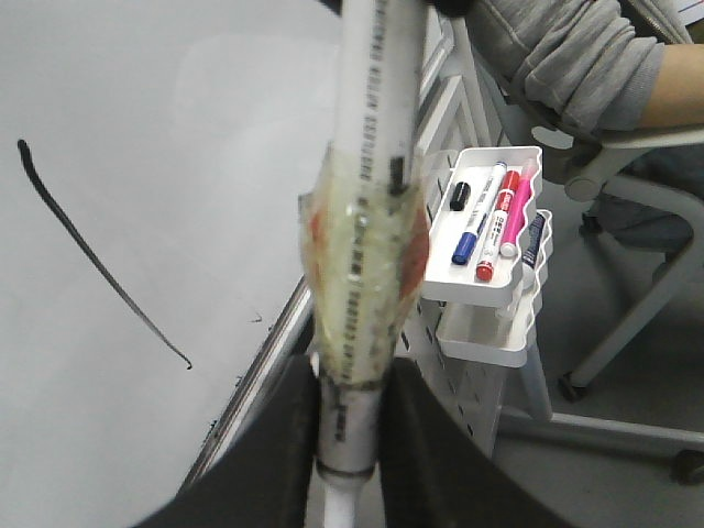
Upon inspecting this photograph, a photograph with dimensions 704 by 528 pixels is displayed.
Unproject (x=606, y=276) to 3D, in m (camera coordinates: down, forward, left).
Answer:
(0.085, 1.343, -0.624)

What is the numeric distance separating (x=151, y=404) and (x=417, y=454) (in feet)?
0.57

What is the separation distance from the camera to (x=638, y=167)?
2.351 ft

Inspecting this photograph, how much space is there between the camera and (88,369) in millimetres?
196

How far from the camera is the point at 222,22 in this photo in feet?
0.85

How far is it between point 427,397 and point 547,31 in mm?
589

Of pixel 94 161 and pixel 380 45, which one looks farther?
pixel 94 161

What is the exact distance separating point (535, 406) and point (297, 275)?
851mm

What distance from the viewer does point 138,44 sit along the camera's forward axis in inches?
8.49

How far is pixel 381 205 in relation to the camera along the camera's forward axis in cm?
9.4

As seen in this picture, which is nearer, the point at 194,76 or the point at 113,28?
the point at 113,28

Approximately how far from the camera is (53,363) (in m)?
0.18

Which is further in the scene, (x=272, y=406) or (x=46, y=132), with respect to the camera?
(x=46, y=132)

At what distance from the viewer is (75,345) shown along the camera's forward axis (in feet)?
0.63

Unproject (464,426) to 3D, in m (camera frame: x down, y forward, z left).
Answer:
(0.207, 0.614, -0.126)

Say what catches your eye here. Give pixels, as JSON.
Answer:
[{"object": "white tray", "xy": [517, 288]}]

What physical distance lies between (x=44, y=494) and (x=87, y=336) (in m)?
0.05

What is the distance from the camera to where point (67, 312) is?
189 millimetres
